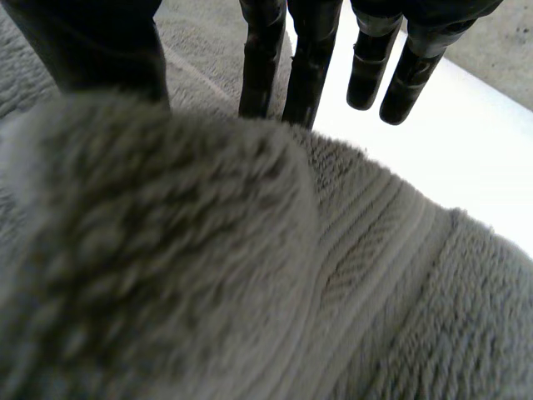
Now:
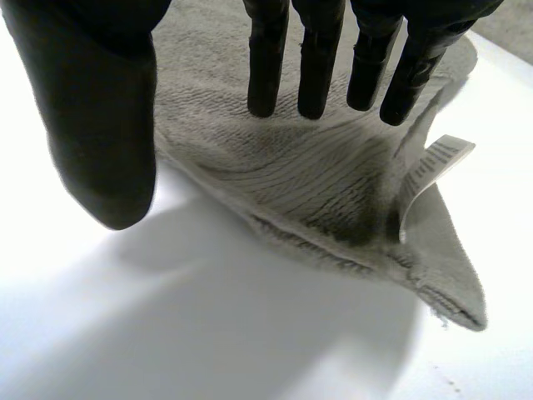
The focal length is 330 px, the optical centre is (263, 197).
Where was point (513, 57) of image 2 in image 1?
[502, 96]
